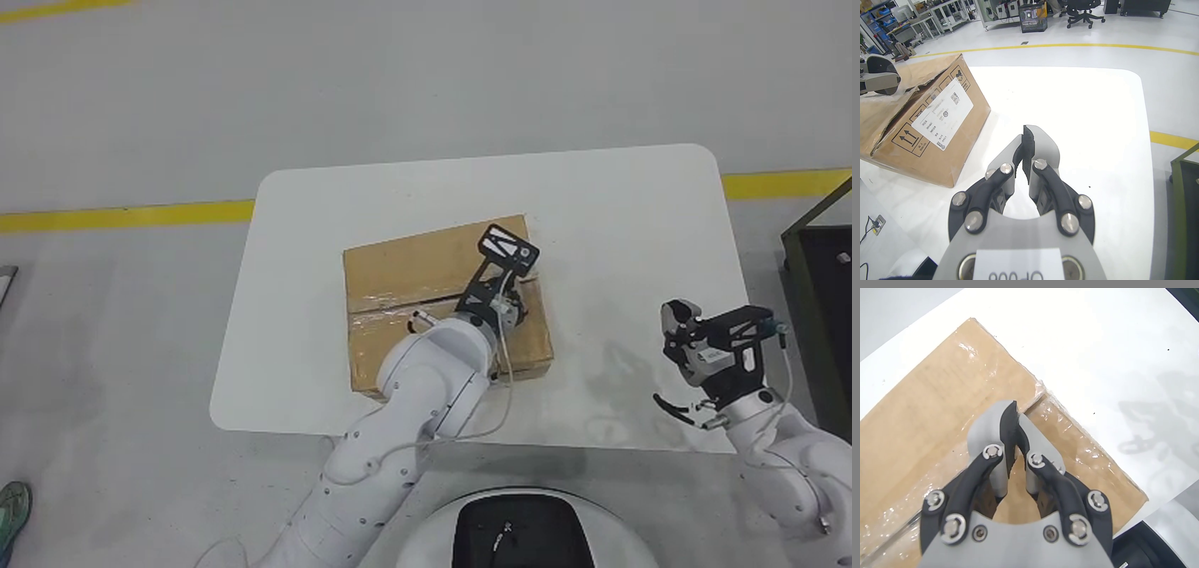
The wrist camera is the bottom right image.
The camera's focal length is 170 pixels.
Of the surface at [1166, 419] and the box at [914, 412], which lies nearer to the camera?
box at [914, 412]
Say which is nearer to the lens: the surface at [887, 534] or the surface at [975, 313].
surface at [887, 534]
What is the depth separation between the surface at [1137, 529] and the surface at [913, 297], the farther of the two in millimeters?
448
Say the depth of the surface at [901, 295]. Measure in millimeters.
1080
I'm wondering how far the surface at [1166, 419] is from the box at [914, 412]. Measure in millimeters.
390
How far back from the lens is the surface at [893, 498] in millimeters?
153
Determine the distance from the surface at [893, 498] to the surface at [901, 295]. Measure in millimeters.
1663
